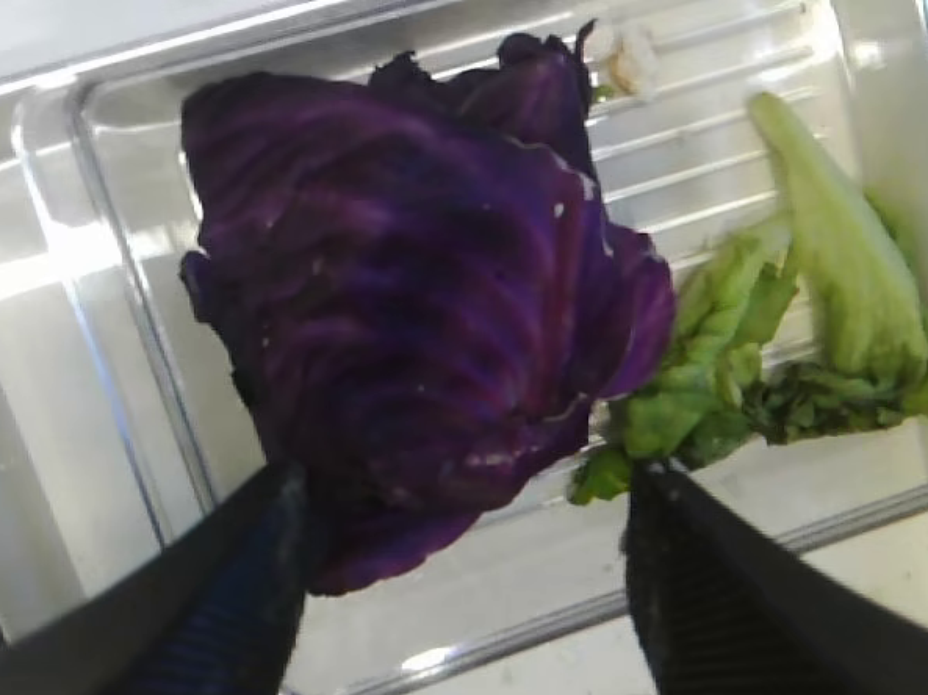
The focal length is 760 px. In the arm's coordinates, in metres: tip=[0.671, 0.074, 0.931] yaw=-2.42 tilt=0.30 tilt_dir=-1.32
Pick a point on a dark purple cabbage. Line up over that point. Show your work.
Dark purple cabbage: at (418, 285)
Spot straight below the gripper: (434, 439)
Offset right in the picture ≈ -0.004 m
Offset up in the picture ≈ 0.034 m
Picture right, in the arm's axes = (cos(yaw), sin(yaw)) = (cos(-2.42), sin(-2.42)) = (-0.751, -0.661)
Picture up, in the arm's axes = (-sin(yaw), cos(yaw)) = (0.661, -0.751)
Move = offset right × picture right + offset up × picture up = -0.004 × (-0.751, -0.661) + 0.034 × (0.661, -0.751) = (0.025, -0.023) m
New position = tip + move = (0.671, 0.074) + (0.025, -0.023) = (0.696, 0.051) m
Length of the move = √(0.025² + (-0.023)²) = 0.034 m
Lined up before the move (within 0.02 m)? 0.034 ≥ 0.02, so no
